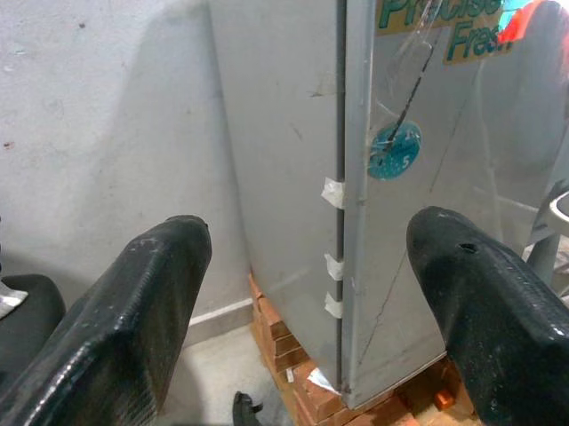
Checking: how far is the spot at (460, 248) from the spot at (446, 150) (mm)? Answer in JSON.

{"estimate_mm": 422}

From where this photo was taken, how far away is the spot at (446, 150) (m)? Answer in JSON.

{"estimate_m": 0.45}

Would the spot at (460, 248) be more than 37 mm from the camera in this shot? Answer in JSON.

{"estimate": true}

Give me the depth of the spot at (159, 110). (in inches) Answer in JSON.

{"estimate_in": 30}

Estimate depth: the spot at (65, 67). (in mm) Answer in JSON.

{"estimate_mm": 658}

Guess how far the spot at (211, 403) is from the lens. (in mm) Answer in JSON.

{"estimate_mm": 909}

